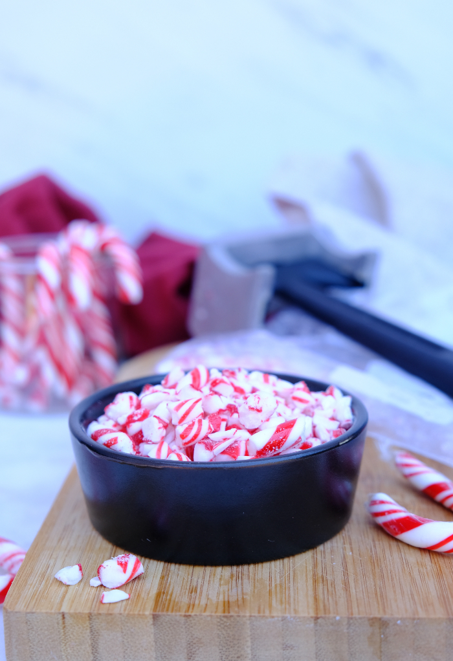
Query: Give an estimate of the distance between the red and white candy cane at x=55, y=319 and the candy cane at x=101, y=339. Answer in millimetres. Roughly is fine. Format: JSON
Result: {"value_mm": 30}
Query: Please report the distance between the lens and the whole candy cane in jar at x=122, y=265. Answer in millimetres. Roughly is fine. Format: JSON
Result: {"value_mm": 465}
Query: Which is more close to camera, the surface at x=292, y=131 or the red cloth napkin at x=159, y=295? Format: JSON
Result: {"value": "red cloth napkin at x=159, y=295"}
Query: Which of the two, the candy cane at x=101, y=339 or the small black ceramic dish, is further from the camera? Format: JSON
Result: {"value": "candy cane"}
